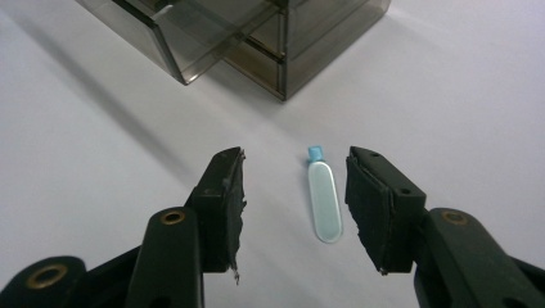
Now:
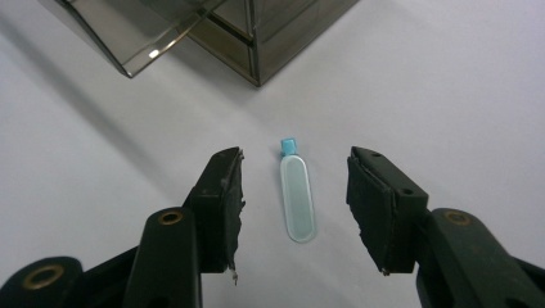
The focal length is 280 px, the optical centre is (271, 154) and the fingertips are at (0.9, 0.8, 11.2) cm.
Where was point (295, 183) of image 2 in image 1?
[322, 187]
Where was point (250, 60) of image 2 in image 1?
[278, 77]
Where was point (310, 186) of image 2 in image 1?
[336, 190]
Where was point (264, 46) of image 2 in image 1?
[292, 63]
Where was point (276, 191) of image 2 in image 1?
[304, 195]
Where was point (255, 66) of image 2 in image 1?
[282, 81]
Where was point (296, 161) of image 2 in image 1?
[322, 167]
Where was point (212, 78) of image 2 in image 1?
[241, 94]
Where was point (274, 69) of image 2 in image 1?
[298, 85]
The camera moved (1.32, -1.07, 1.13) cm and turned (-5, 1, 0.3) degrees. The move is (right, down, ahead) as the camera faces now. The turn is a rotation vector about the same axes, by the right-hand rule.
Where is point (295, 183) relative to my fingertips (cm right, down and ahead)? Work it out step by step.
Same point in image 1: (322, 187)
Lens distortion: small
Corrected for the turn = (322, 187) rotated by (5, -1, -0.3) degrees = (317, 162)
Shift in x = 317 - 295 = 22 px
Pixels from centre = 317 - 271 = 46 px
Depth = (focal length * move right - pixels from centre * move ahead) / shift = (280 * 1.32 - 46 * 1.13) / 22 = (369.6 - 51.98) / 22 = 317.62 / 22 = 14.4 cm
Right of the camera = (x - centre x) * depth / focal length = (295 - 271) * 14.4 / 280 = 1.2 cm
Down from the camera = (y - centre y) * depth / focal length = (183 - 154) * 14.4 / 280 = 1.5 cm
From the fingertips = (right, down, depth) - fingertips = (1.2, 1.5, 14.4) - (0.9, 0.8, 11.2) = (0.3, 0.7, 3.2) cm
Would closing now pinch that exact spot? no
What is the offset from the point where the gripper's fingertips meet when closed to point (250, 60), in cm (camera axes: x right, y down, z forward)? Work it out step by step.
Same point in image 1: (278, 77)
Lens distortion: small
Corrected for the turn = (278, 77) rotated by (5, -1, -0.3) degrees = (273, 50)
Shift in x = 273 - 250 = 23 px
Pixels from centre = 273 - 271 = 2 px
Depth = (focal length * move right - pixels from centre * move ahead) / shift = (280 * 1.32 - 2 * 1.13) / 23 = (369.6 - 2.26) / 23 = 367.34 / 23 = 16.0 cm
Right of the camera = (x - centre x) * depth / focal length = (250 - 271) * 16.0 / 280 = -1.2 cm
Down from the camera = (y - centre y) * depth / focal length = (60 - 154) * 16.0 / 280 = -5.4 cm
From the fingertips = (right, down, depth) - fingertips = (-1.2, -5.4, 16.0) - (0.9, 0.8, 11.2) = (-2.1, -6.2, 4.8) cm
Would closing now pinch that exact spot? no
